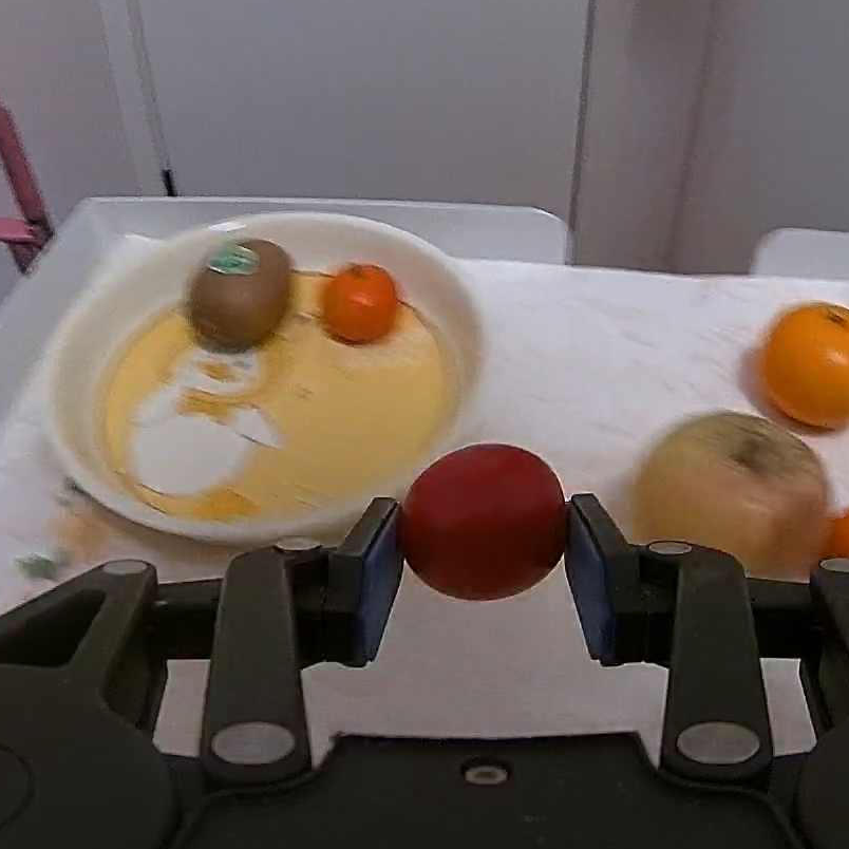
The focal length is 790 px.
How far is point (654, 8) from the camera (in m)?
1.120
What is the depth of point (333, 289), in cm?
35.2
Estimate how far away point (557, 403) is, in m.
0.345
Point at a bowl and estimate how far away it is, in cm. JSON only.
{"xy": [324, 242], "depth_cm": 39.0}
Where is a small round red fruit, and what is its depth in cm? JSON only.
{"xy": [483, 528], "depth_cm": 13.6}
